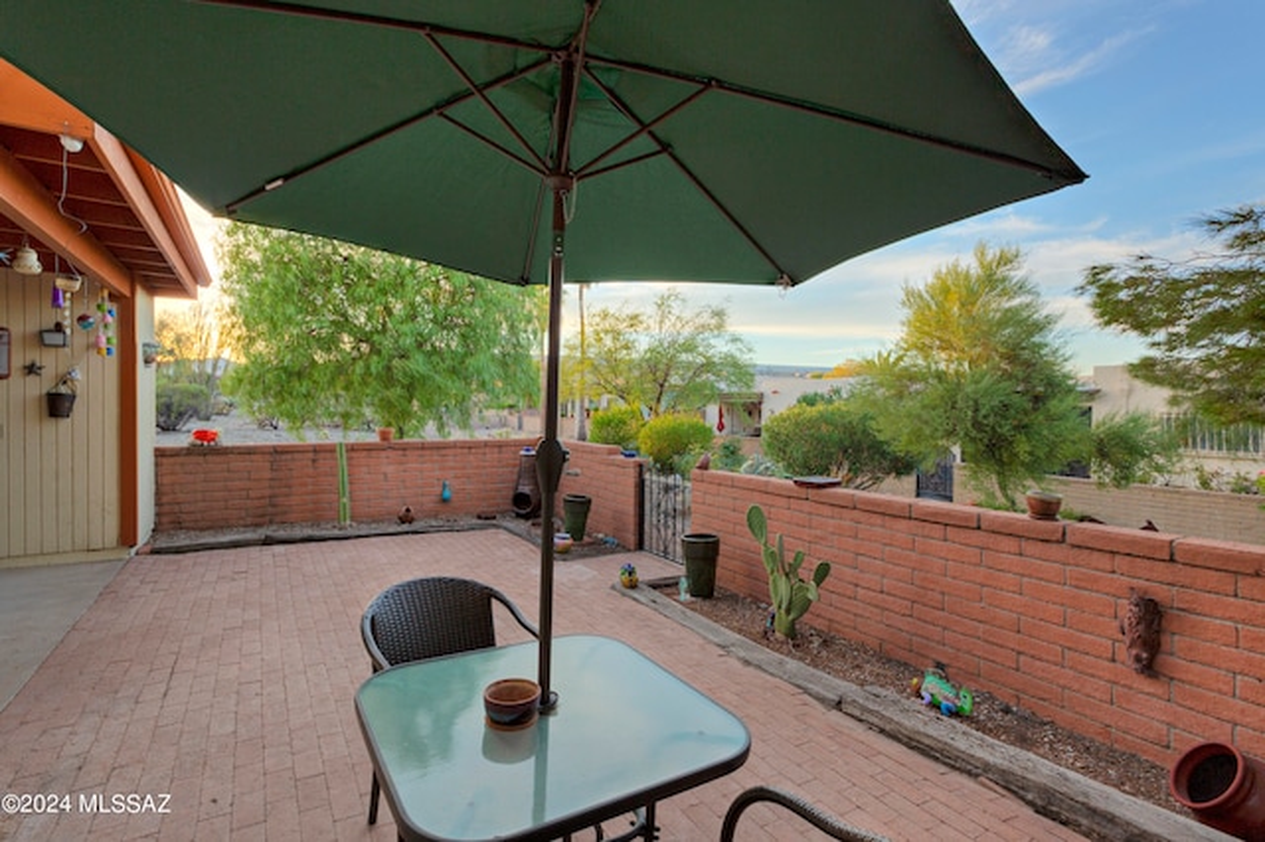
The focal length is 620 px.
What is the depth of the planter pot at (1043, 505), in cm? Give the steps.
Opposite edges: (1025, 504), (1061, 504)
True size ≈ 16.4 cm
Size in pixels = 1061 - 1025 = 36 px
Depth = focal length × true size / size in pixels = 620 × 16.4 / 36 = 282.4 cm
